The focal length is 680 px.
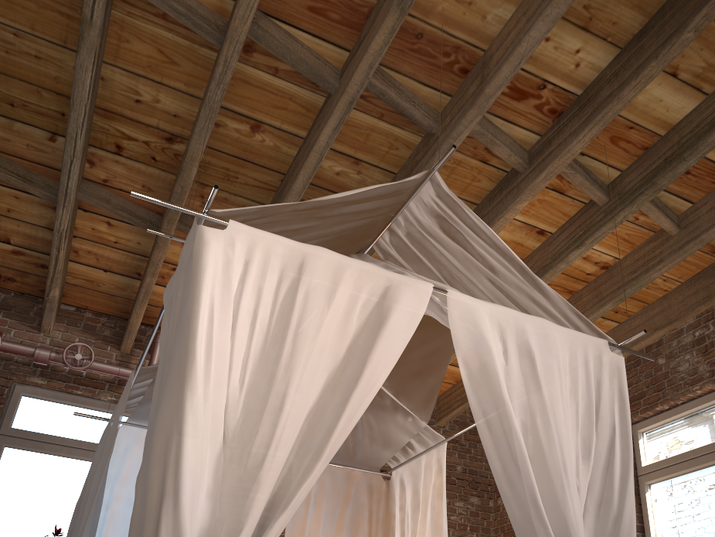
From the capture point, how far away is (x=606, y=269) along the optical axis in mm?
4787

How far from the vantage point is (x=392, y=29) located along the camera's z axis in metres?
3.07

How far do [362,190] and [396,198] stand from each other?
35 centimetres

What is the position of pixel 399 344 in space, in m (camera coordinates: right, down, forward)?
(0.15, 0.27, 2.38)

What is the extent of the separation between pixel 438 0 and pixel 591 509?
2324 mm

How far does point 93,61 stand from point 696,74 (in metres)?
2.94

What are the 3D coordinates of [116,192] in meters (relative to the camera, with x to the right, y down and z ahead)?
(-1.52, -0.47, 4.44)

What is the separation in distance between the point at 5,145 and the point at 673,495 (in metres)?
4.83

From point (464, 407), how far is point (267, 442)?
14.3 ft

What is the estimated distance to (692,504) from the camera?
4.34 m

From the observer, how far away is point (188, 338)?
2.01 meters

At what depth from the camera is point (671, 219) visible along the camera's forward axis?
419 centimetres

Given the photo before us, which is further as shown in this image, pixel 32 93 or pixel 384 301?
pixel 32 93

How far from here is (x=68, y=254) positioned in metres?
4.89

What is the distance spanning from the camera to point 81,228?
475cm

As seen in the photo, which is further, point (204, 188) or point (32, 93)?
point (204, 188)

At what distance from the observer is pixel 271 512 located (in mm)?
1975

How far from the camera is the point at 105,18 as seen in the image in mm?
3271

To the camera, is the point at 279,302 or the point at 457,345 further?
the point at 457,345

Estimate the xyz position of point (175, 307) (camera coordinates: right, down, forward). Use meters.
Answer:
(-0.60, 0.13, 2.28)

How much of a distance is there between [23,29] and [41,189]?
42.9 inches

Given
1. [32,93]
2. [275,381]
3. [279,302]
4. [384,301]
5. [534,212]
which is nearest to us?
[275,381]

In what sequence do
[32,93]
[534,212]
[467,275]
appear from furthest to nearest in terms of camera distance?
[534,212] > [32,93] > [467,275]
